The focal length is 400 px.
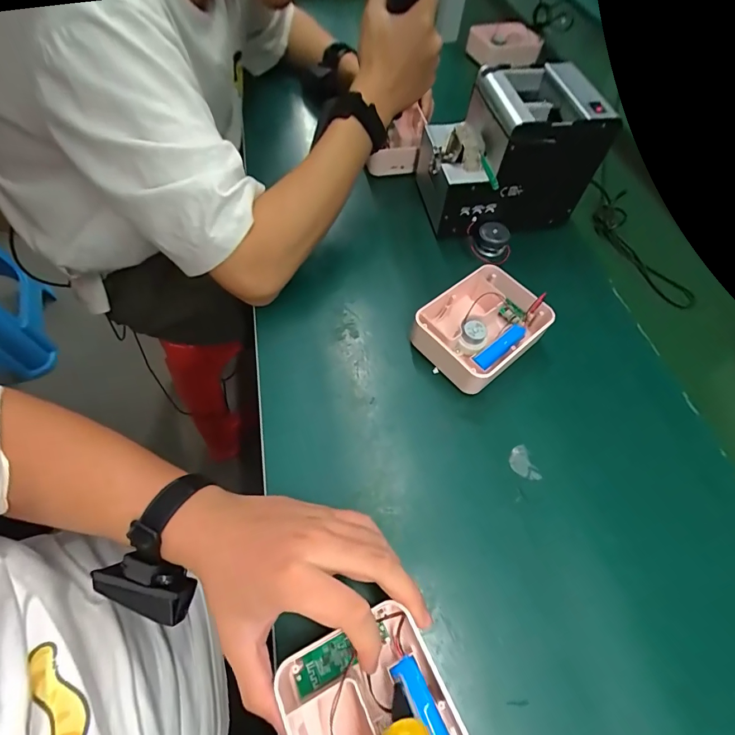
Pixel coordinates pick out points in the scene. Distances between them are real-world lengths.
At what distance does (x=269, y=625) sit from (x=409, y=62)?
529 millimetres

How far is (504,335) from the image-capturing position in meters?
0.413

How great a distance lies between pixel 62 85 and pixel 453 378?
1.382ft

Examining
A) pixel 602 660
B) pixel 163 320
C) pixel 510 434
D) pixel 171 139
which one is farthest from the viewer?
pixel 163 320

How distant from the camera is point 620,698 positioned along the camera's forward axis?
0.936ft

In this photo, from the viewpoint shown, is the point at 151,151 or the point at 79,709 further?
the point at 151,151

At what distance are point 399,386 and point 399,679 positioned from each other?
238 millimetres

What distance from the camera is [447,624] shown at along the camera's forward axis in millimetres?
311

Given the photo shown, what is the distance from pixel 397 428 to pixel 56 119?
1.351 feet

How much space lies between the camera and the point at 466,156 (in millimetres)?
466

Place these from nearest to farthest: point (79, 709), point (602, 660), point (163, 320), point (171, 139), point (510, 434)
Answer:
point (79, 709)
point (602, 660)
point (171, 139)
point (510, 434)
point (163, 320)

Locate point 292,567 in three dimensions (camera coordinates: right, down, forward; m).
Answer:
(-0.048, 0.130, 0.258)

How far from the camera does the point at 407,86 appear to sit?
0.445 meters

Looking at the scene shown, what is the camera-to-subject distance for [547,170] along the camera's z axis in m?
0.461

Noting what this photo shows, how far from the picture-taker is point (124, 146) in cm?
34.1

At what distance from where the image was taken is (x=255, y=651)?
264 mm

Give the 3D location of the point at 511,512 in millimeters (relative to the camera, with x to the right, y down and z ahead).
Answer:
(128, 130, 355)

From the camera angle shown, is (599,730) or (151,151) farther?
(151,151)

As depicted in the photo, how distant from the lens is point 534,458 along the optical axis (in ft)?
1.244

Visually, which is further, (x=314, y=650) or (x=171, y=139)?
(x=171, y=139)

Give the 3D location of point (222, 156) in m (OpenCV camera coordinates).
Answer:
(-0.134, -0.194, 0.367)

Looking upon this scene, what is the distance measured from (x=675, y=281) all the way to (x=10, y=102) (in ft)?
2.475

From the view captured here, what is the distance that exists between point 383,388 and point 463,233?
0.244 m
